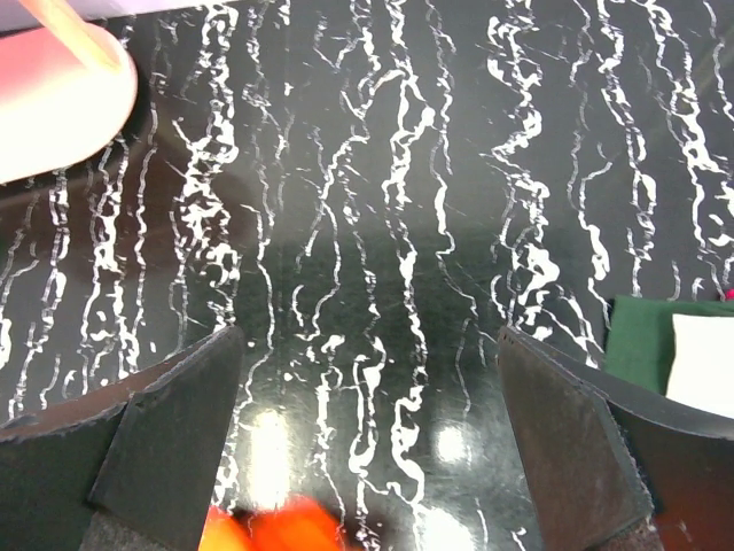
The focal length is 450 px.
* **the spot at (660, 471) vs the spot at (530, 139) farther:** the spot at (530, 139)
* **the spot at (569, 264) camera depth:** 41.7 cm
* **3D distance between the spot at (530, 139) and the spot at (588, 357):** 21.9 cm
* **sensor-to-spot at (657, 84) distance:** 44.7 cm
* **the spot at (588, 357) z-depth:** 39.6 cm
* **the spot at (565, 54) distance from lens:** 46.7 cm
